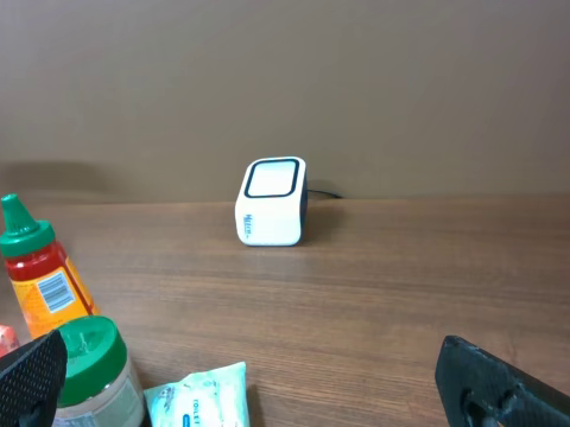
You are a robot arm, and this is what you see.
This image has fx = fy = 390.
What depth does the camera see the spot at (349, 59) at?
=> 0.545 m
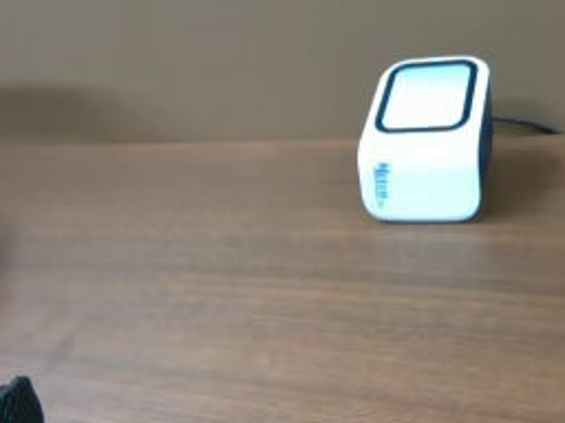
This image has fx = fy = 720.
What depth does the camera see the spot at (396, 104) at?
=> 0.533 m
